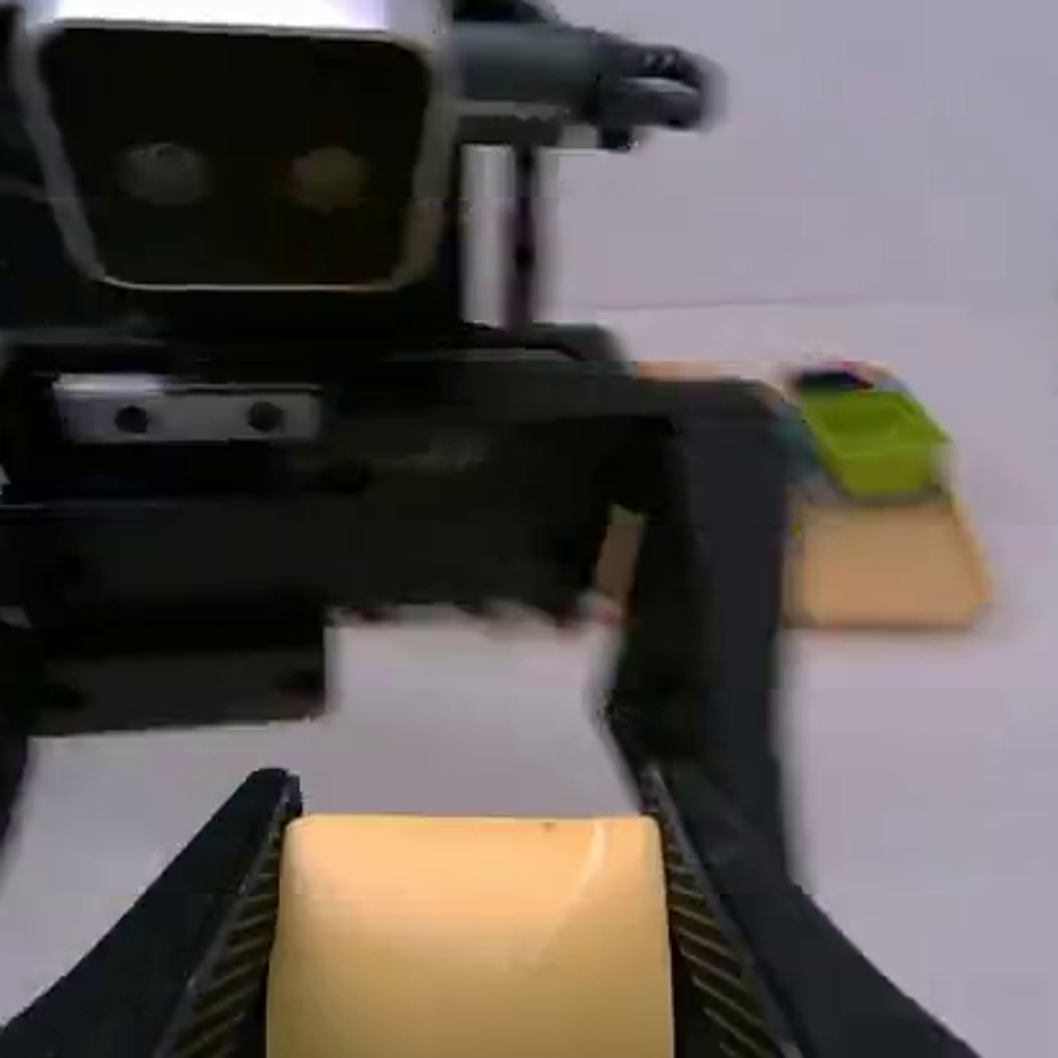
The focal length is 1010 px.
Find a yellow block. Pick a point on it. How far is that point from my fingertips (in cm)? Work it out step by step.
Where the fingertips would meet: at (484, 823), depth: about 9.5 cm
Yellow block: at (436, 936), depth: about 7.7 cm
Forward = object depth - fingertip depth = 7.7 - 9.5 = -1.8 cm
Right of the fingertips: about -0.4 cm
Down from the fingertips: about 0.2 cm
Total distance = sqrt(forward^2 + right^2 + down^2) = sqrt((-1.8)^2 + (-0.4)^2 + 0.2^2) = 1.9 cm
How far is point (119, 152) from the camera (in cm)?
9.5
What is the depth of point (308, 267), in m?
0.112
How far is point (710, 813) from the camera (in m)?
0.080
